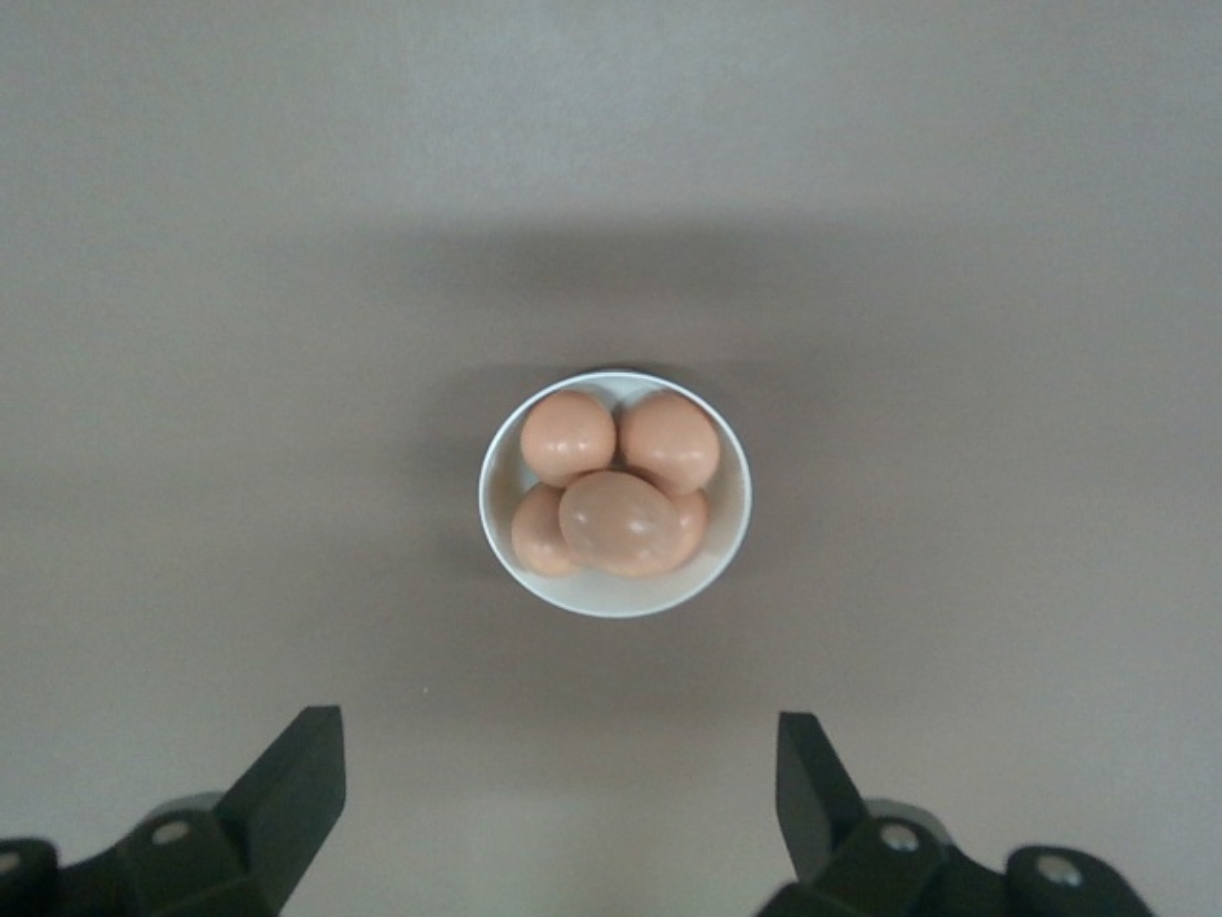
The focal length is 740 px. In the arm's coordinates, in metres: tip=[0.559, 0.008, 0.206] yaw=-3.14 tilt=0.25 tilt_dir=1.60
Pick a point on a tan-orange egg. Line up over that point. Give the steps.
Tan-orange egg: pixel (621, 530)
Going straight down, the gripper lands at: (582, 475)
Offset right in the picture: about 0.015 m
Offset up in the picture: about -0.019 m
Picture right, in the arm's axes = (cos(yaw), sin(yaw)) = (cos(-3.14), sin(-3.14)) = (-1.000, -0.002)
Picture up, in the arm's axes = (-sin(yaw), cos(yaw)) = (0.002, -1.000)
Move = offset right * picture right + offset up * picture up = 0.015 * (-1.000, -0.002) + (-0.019) * (0.002, -1.000) = (-0.015, 0.019) m
Target = tip + move = (0.559, 0.008) + (-0.015, 0.019) = (0.544, 0.027) m
Distance to move = sqrt((-0.015)^2 + 0.019^2) = 0.024 m
Already lined up (within 0.02 m)? 0.024 >= 0.02, so no
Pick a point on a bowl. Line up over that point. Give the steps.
Bowl: pixel (596, 593)
Going straight down, the gripper lands at: (582, 475)
Offset right in the picture: about 0.004 m
Offset up in the picture: about -0.068 m
Picture right, in the arm's axes = (cos(yaw), sin(yaw)) = (cos(-3.14), sin(-3.14)) = (-1.000, -0.002)
Picture up, in the arm's axes = (-sin(yaw), cos(yaw)) = (0.002, -1.000)
Move = offset right * picture right + offset up * picture up = 0.004 * (-1.000, -0.002) + (-0.068) * (0.002, -1.000) = (-0.004, 0.068) m
Target = tip + move = (0.559, 0.008) + (-0.004, 0.068) = (0.555, 0.076) m
Distance to move = sqrt((-0.004)^2 + 0.068^2) = 0.068 m
Already lined up (within 0.02 m)? 0.068 >= 0.02, so no
